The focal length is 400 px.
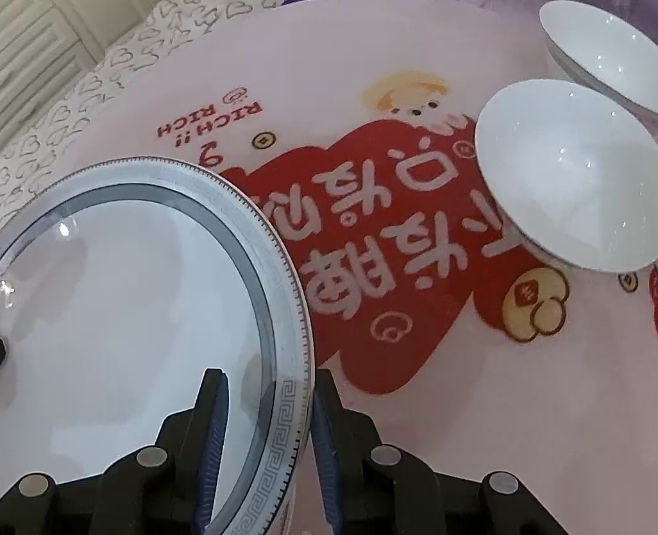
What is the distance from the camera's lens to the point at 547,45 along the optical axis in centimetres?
20.4

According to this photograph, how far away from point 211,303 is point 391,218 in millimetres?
122

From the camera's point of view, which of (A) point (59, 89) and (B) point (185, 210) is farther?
(A) point (59, 89)

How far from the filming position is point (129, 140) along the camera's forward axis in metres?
0.29

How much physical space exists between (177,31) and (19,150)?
69.0 cm

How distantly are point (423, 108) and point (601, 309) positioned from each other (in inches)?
6.93

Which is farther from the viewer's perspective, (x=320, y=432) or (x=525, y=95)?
(x=525, y=95)

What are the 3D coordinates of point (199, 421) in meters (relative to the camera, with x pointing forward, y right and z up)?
(0.085, -0.030, -0.037)

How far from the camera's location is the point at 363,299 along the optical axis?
0.677 ft

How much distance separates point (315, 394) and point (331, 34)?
1.043ft

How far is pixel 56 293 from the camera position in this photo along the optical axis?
16.2 centimetres

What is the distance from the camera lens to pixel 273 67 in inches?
11.81

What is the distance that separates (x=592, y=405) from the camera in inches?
6.54

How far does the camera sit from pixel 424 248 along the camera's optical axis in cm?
21.5

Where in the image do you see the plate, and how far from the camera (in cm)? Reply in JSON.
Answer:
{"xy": [118, 345], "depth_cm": 15.4}

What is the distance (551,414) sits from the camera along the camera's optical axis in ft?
0.55

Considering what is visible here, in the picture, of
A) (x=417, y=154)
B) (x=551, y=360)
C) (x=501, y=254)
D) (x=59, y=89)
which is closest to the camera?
(x=551, y=360)

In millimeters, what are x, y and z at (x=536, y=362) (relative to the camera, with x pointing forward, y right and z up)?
(181, 109, -47)
